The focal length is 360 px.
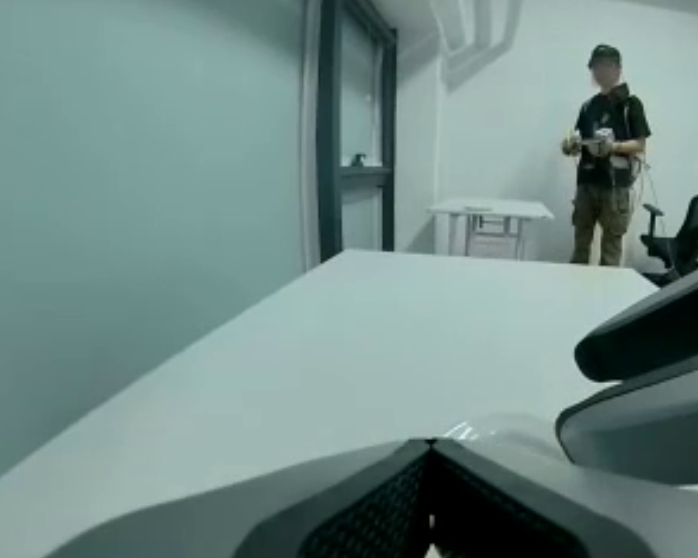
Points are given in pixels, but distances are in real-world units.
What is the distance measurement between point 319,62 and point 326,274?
1.005 m

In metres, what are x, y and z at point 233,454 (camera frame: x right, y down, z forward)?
(-0.083, 0.121, 0.240)

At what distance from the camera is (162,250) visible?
779 millimetres

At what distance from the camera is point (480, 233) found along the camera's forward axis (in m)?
2.386

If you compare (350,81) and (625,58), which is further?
(625,58)

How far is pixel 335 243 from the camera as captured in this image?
145.2 centimetres

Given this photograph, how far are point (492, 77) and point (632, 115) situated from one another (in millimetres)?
1383

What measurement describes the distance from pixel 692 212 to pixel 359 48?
7.764ft

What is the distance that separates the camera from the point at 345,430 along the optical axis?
0.261m

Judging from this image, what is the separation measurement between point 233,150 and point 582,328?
937 millimetres

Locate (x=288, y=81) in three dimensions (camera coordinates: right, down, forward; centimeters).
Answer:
(-22.6, -66.5, 115.2)

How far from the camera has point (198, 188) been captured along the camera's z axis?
0.858 metres

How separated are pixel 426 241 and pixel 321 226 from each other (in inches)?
42.12

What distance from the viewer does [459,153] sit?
9.769ft

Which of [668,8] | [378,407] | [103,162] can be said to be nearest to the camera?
[378,407]

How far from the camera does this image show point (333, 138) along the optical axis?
4.280ft

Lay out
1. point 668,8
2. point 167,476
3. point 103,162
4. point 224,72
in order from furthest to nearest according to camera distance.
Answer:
point 668,8 > point 224,72 > point 103,162 > point 167,476

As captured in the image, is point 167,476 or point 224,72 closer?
point 167,476

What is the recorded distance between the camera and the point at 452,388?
0.993ft

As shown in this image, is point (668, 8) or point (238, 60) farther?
point (668, 8)

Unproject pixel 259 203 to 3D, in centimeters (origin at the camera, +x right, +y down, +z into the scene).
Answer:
(-27.9, -23.3, 111.8)

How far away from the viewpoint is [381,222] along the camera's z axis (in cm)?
236.3

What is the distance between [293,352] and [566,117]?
10.573ft
